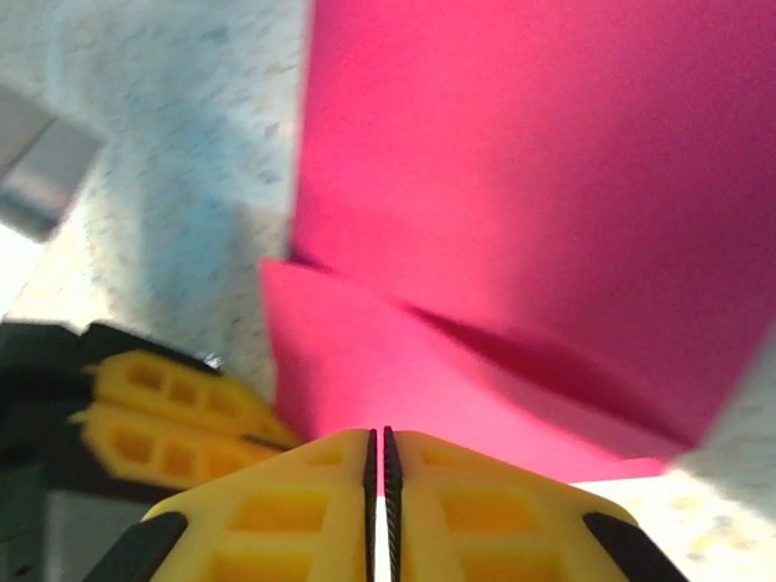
Relative to the jaws, the side-to-side position of the sheet near [539, 150] is three centimetres to the right.
Looking through the camera, the sheet near [539, 150] is about ten centimetres away.
To line the gripper up with the sheet near [539, 150] in its own frame, it must move five centimetres up.
